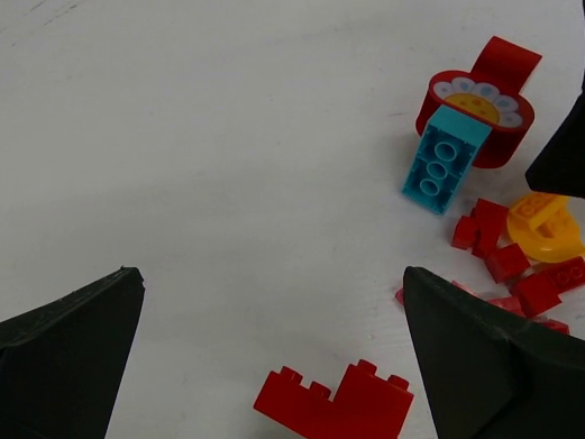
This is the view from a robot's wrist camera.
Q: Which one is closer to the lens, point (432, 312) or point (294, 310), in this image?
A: point (432, 312)
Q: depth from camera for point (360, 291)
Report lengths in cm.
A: around 27.7 centimetres
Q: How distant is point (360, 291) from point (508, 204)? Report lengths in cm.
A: around 11.3 centimetres
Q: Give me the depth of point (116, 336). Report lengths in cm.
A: around 12.9 centimetres
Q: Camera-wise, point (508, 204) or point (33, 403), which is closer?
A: point (33, 403)
